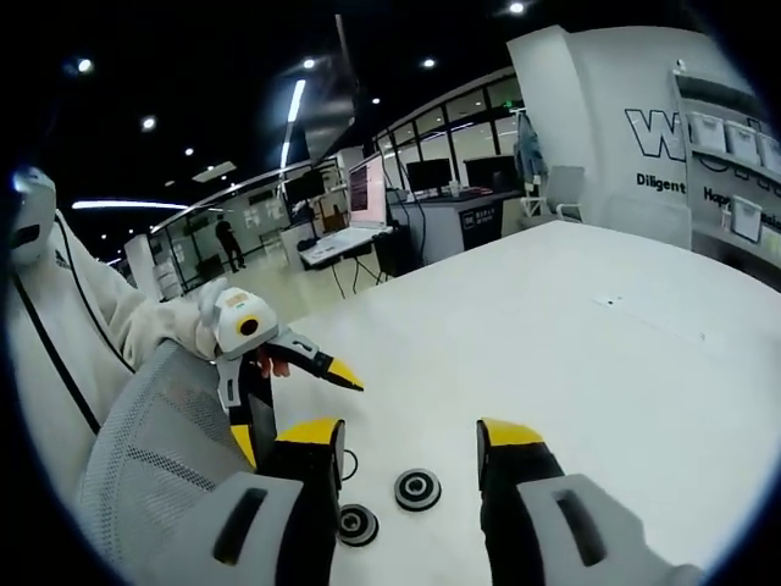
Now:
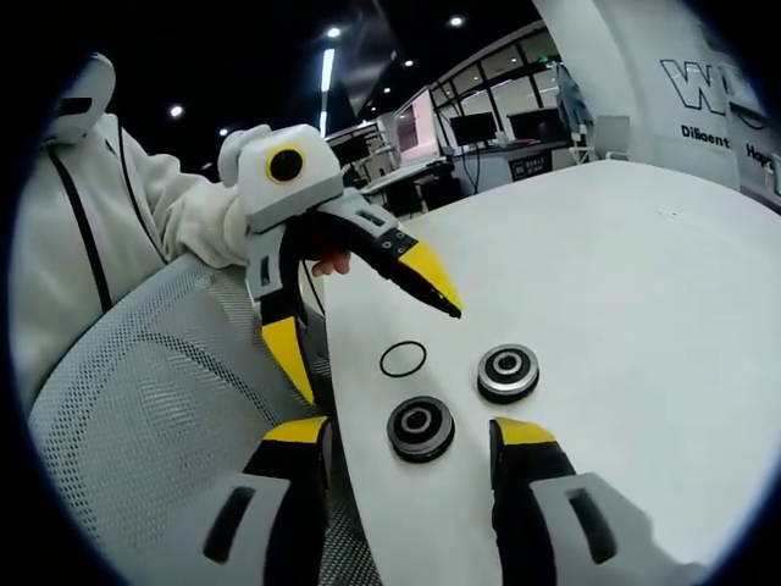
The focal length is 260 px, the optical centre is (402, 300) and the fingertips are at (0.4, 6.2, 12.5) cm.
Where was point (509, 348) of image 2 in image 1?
[418, 472]
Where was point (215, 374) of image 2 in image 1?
[197, 485]
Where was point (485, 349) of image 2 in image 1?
[400, 471]
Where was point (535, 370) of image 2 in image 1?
[437, 490]
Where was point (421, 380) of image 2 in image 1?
[354, 486]
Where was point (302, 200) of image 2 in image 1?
[256, 341]
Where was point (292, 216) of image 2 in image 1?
[249, 350]
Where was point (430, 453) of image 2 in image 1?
[361, 542]
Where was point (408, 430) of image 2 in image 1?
[345, 528]
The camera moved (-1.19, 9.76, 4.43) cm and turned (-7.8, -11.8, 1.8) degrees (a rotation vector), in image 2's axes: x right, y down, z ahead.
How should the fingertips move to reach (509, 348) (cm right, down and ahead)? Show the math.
Match in image 1: (418, 472)
Lens distortion: too large to triangulate
Estimated depth ≈ 17.1 cm
Right of the camera ≈ 7.6 cm
Down from the camera ≈ 3.4 cm
From the fingertips = (right, down, depth) − fingertips = (7.6, 3.4, 17.1) − (0.4, 6.2, 12.5) = (7.2, -2.8, 4.6) cm
If I closed now, would that point be between the fingertips? no
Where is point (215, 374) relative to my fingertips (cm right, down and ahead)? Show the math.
Match in image 1: (197, 485)
Lens distortion: too large to triangulate
Estimated depth ≈ 15.5 cm
Right of the camera ≈ -14.4 cm
Down from the camera ≈ 5.6 cm
From the fingertips = (right, down, depth) − fingertips = (-14.4, 5.6, 15.5) − (0.4, 6.2, 12.5) = (-14.8, -0.6, 3.0) cm
If I closed now, would that point be between the fingertips? no
